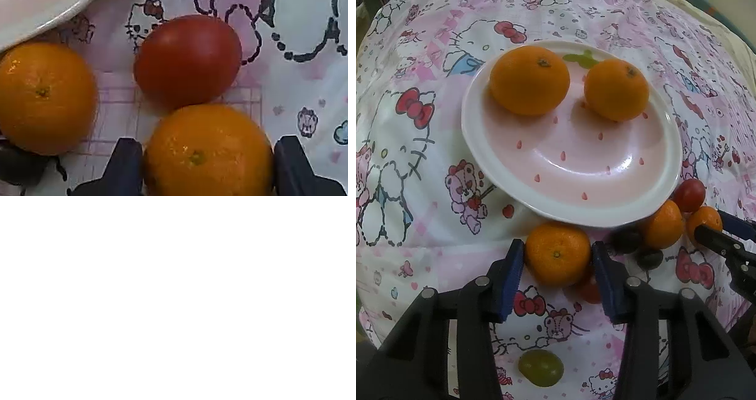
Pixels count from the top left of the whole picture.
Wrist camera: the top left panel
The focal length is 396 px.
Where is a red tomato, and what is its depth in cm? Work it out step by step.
Position in the image: (187, 60)
Edges: (133, 73), (241, 49)
Apparent size = √((241 − 133)² + (73 − 49)²) = 111 px
Physical size ≈ 3.8 cm
Distance from the camera = focal length × physical size ÷ apparent size = 396 × 3.8 ÷ 111 = 13.6 cm
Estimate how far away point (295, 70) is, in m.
0.14
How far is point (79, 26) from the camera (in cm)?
16.1
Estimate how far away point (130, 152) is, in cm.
11.0
